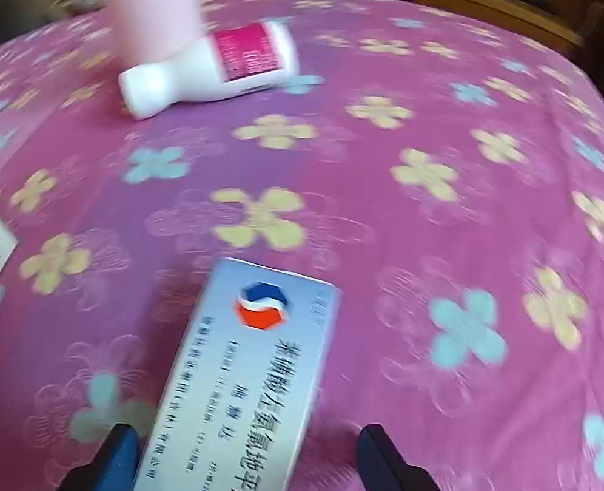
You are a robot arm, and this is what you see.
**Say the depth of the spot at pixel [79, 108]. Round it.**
27 centimetres

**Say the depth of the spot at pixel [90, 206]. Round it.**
19 centimetres

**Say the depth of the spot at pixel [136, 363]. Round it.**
13 centimetres

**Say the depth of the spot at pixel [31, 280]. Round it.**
16 centimetres

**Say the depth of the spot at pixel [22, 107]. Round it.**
30 centimetres

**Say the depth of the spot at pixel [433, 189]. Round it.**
19 centimetres

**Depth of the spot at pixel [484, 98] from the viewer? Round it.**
27 centimetres

